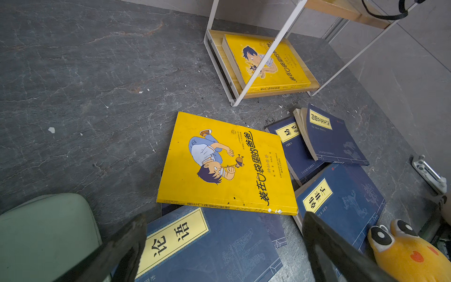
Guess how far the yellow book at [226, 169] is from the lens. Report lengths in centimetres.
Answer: 25.1
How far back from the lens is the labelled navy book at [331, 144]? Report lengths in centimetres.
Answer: 37.2
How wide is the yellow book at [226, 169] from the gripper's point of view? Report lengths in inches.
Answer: 5.7
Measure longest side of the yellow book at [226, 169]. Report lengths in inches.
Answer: 8.2
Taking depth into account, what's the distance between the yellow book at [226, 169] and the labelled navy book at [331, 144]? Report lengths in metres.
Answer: 0.278
